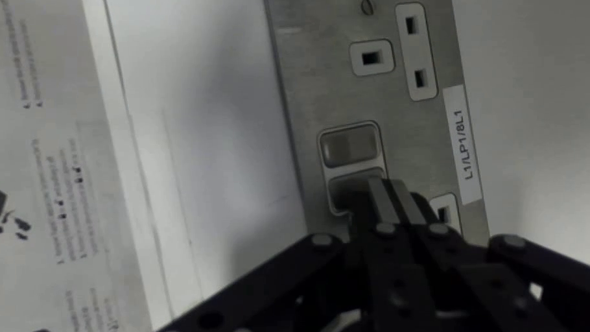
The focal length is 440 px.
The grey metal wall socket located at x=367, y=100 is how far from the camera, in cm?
17.4 cm from the camera.

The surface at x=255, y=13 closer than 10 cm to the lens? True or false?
false

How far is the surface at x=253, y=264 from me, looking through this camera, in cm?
It's 15.8 cm away.

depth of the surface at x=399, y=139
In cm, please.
I'd say 18.0 cm.

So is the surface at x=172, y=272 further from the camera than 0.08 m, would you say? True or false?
true

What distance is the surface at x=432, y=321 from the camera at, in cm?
Approximately 8.3 cm.

